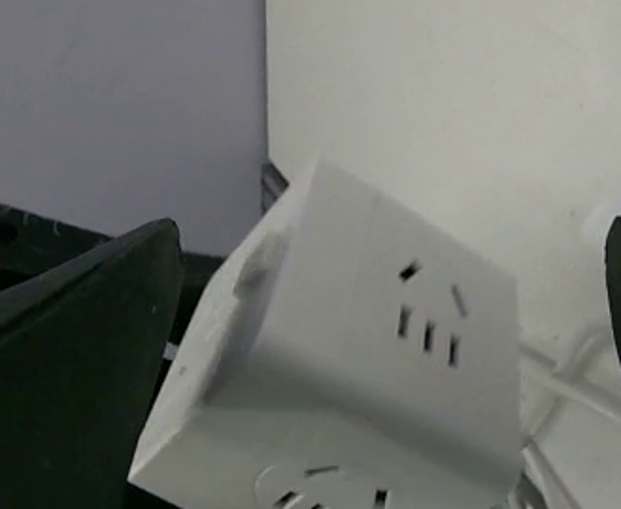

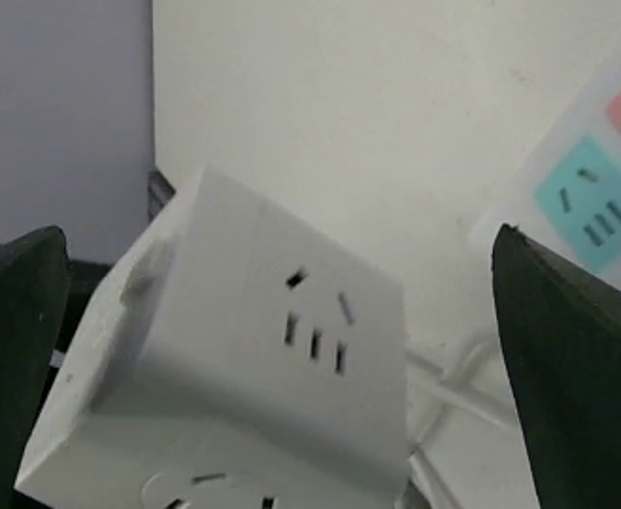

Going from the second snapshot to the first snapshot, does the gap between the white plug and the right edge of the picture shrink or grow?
shrink

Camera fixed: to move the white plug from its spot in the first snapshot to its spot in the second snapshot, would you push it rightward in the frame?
no

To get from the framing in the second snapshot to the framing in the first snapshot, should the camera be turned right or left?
left

